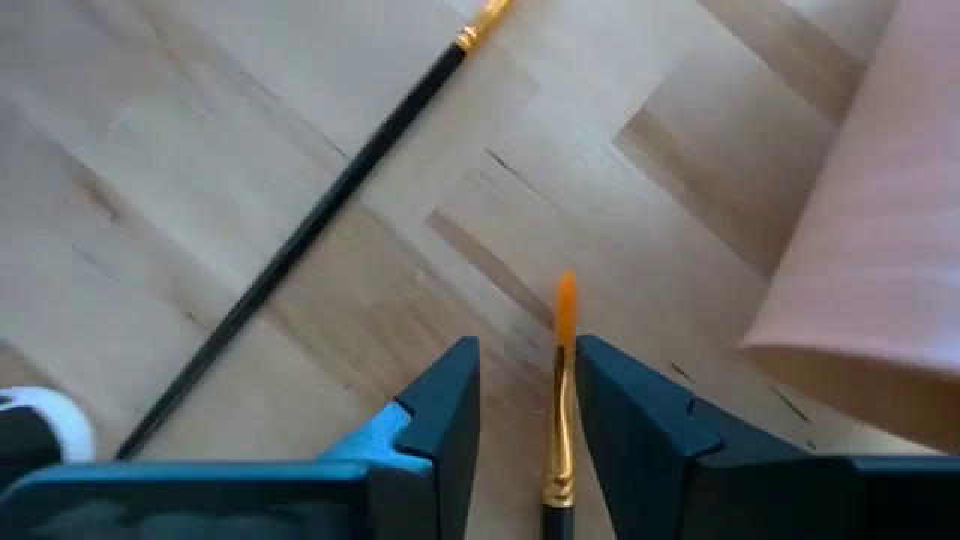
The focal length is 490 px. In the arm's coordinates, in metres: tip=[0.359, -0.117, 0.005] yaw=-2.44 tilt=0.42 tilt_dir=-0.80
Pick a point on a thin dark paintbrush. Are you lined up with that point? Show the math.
Thin dark paintbrush: pixel (351, 179)
Spot straight below the gripper: (535, 350)
Offset right in the image ≈ -0.046 m
Offset up in the image ≈ 0.042 m
Image right, in the arm's axes = (cos(yaw), sin(yaw)) = (cos(-2.44), sin(-2.44)) = (-0.764, -0.645)
Image up, in the arm's axes = (-sin(yaw), cos(yaw)) = (0.645, -0.764)
Move = offset right · image right + offset up · image up = -0.046 · (-0.764, -0.645) + 0.042 · (0.645, -0.764) = (0.062, -0.002) m
Target = tip + move = (0.359, -0.117) + (0.062, -0.002) = (0.421, -0.119) m
Distance to move = √(0.062² + (-0.002)²) = 0.062 m
Lined up (within 0.02 m)? 0.062 ≥ 0.02, so no
